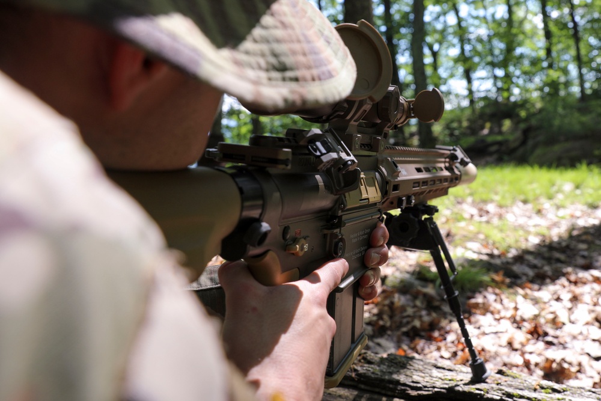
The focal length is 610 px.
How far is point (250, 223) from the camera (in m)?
0.432
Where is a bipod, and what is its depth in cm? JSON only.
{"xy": [433, 241], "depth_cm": 81.5}
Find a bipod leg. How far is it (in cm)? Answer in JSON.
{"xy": [454, 297], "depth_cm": 80.0}
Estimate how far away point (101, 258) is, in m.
0.243
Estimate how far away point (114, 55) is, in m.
0.286
